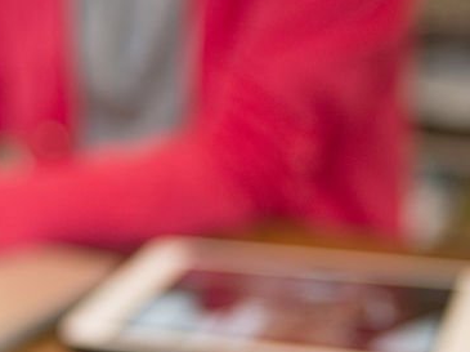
The straight-line distance between the tablet screen located at column 294, row 313 and the tablet located at column 300, row 313 is 0.3 cm.
As far as I can tell, the tablet screen is 60.1 cm from the camera.
At its longest, the tablet screen measures roughly 13.2 cm.
